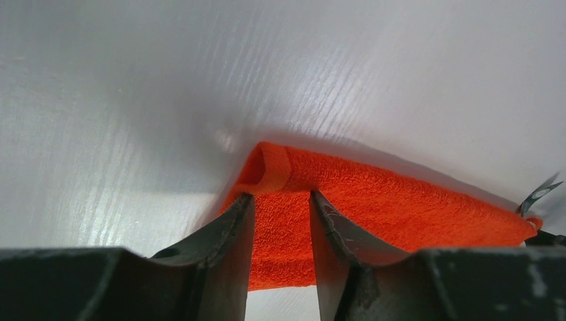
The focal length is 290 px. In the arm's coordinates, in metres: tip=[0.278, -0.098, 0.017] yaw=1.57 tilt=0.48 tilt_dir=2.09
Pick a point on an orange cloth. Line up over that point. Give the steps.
Orange cloth: pixel (419, 215)
Going straight down, the gripper lands at: (281, 195)
Offset right in the picture ≈ 0.120 m
Offset up in the picture ≈ -0.071 m
Picture right, in the arm's axes = (cos(yaw), sin(yaw)) = (cos(1.57), sin(1.57)) = (0.001, 1.000)
Picture up, in the arm's axes = (-sin(yaw), cos(yaw)) = (-1.000, 0.001)
Move = offset right * picture right + offset up * picture up = 0.120 * (0.001, 1.000) + (-0.071) * (-1.000, 0.001) = (0.071, 0.120) m
New position = tip + move = (0.278, -0.098) + (0.071, 0.120) = (0.349, 0.022) m
Distance to move = sqrt(0.071^2 + 0.120^2) = 0.139 m
Lined up already (within 0.02 m)? 0.139 >= 0.02, so no
